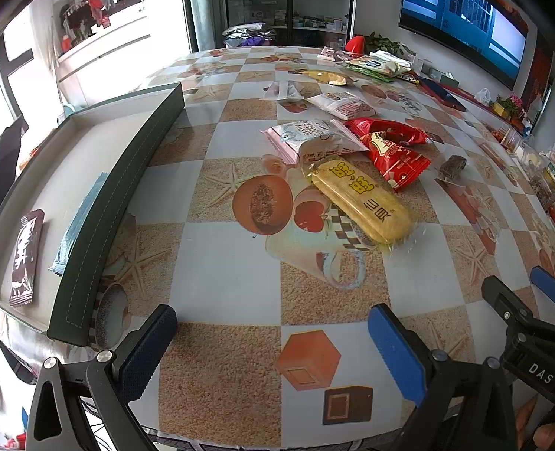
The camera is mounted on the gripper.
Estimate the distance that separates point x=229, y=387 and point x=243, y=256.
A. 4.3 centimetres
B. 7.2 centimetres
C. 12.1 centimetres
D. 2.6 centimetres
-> B
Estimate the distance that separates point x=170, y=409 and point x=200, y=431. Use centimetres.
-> 1.9 centimetres.
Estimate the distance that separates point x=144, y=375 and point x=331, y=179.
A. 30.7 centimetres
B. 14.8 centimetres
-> B
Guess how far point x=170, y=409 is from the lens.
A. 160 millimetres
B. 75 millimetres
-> B
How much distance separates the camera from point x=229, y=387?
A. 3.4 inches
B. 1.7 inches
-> A
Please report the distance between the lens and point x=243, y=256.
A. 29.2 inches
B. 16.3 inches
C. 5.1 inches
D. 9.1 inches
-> C
